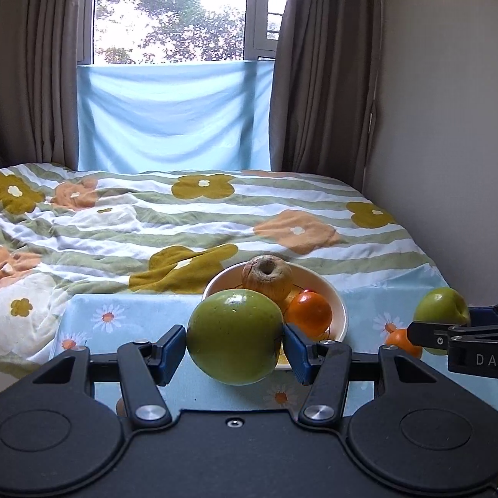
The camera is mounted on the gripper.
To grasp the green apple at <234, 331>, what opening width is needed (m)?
About 0.048 m.

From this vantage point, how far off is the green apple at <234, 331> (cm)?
About 13.3 cm.

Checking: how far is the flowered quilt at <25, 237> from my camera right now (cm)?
About 83.3 cm.

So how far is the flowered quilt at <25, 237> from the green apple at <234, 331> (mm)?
About 1043 mm.

